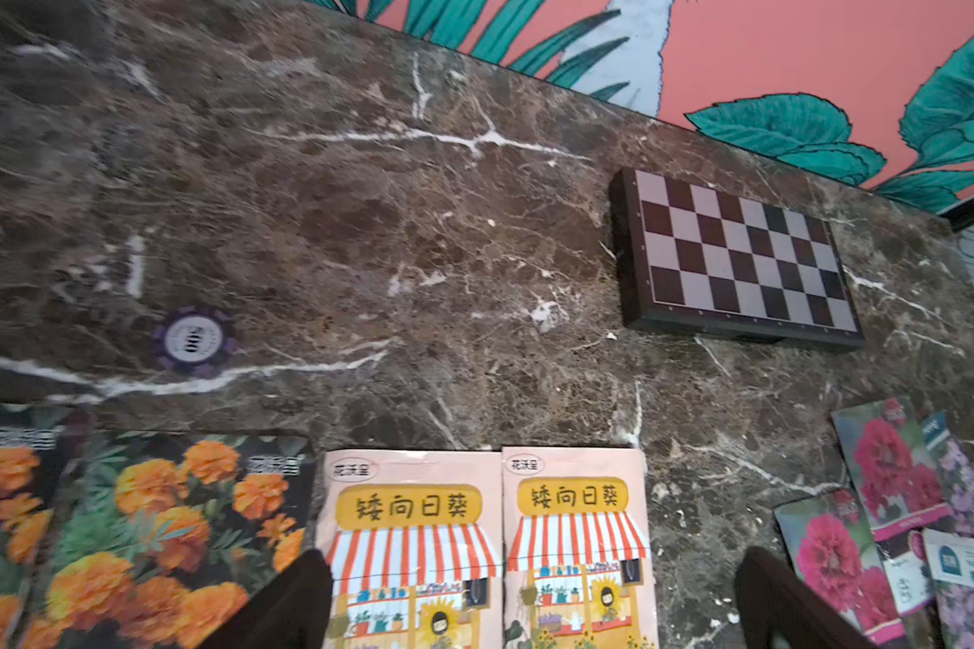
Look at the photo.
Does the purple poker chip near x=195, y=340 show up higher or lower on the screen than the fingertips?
higher

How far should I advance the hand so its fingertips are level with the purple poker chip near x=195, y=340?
15.9 centimeters

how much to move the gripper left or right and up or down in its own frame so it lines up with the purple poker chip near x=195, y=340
left 19.9 centimeters; down 2.9 centimeters

